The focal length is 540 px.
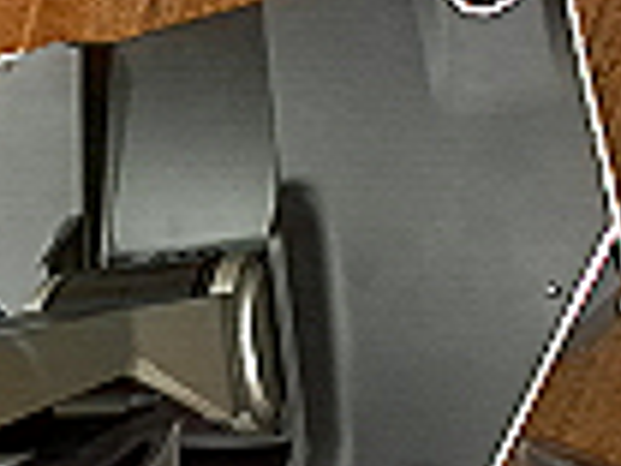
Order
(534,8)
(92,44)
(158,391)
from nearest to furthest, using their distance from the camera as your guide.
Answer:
1. (158,391)
2. (534,8)
3. (92,44)

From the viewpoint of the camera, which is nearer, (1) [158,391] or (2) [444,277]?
(1) [158,391]

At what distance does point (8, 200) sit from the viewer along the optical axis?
49.9cm

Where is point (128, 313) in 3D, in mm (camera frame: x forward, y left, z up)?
(260, 90, -40)

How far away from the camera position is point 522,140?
1.267 feet

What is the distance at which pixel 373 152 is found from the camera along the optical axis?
0.407 metres

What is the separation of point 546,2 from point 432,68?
0.087m

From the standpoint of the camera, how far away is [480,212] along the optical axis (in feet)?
1.264

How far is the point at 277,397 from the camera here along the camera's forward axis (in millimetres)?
363

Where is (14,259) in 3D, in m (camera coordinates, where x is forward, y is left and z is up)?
(0.488, 0.278, -0.026)

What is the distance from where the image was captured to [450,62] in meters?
0.404

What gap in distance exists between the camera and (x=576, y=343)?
1.235ft

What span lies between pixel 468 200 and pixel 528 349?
10.6 centimetres

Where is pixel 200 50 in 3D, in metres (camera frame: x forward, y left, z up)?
(0.511, 0.107, 0.177)

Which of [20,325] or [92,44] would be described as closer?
[20,325]

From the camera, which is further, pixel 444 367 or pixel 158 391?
pixel 444 367

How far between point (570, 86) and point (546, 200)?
0.267 ft

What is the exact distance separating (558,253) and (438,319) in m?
0.089

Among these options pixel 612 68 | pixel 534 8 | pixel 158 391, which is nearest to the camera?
pixel 158 391

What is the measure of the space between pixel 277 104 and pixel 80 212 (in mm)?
206

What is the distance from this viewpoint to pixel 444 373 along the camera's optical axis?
374 mm

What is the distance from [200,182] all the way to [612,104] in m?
0.456

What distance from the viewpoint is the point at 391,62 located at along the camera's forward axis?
414 millimetres
